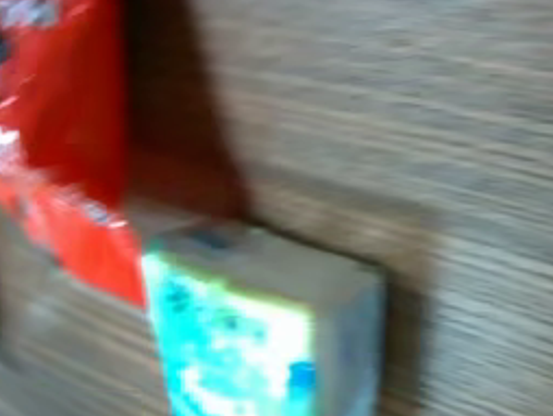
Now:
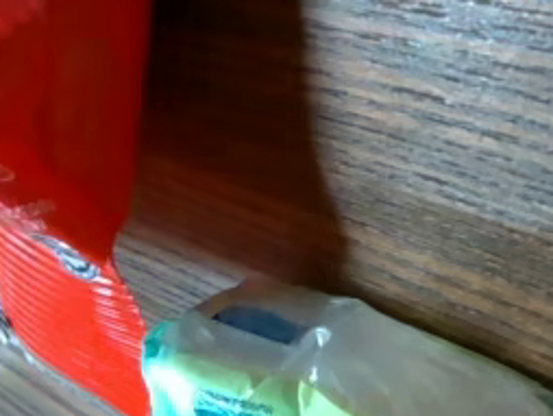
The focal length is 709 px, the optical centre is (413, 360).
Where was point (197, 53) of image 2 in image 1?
[153, 89]
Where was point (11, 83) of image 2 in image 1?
[56, 122]
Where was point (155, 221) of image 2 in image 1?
[142, 192]
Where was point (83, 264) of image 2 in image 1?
[103, 215]
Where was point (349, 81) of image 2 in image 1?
[235, 100]
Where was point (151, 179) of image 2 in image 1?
[136, 166]
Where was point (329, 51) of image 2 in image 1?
[223, 84]
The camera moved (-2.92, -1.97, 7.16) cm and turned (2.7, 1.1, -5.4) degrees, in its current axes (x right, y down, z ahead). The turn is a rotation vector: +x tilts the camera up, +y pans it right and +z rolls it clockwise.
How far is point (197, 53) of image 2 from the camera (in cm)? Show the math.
Match in image 1: (153, 89)
Lens distortion: small
With the camera's turn undone = (153, 89) rotated by (-2.7, -1.1, 5.4) degrees = (167, 101)
Shift in y = 101 − 53 = 48 px
Pixels from centre = 101 − 360 = -259 px
Depth = (focal length × move down − pixels from centre × move ahead) ÷ shift = (709 × (-1.97) − (-259) × 7.16) ÷ 48 = (-1396.73 − (-1854.44)) ÷ 48 = 457.71 ÷ 48 = 9.5 cm
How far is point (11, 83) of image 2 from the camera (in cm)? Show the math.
Match in image 1: (56, 122)
Lens distortion: small
With the camera's turn undone = (56, 122) rotated by (-2.7, -1.1, 5.4) degrees = (67, 124)
Shift in x = 67 − 11 = 56 px
Pixels from centre = 67 − 413 = -346 px
Depth = (focal length × move right − pixels from centre × move ahead) ÷ shift = (709 × (-2.92) − (-346) × 7.16) ÷ 56 = (-2070.28 − (-2477.36)) ÷ 56 = 407.08 ÷ 56 = 7.3 cm
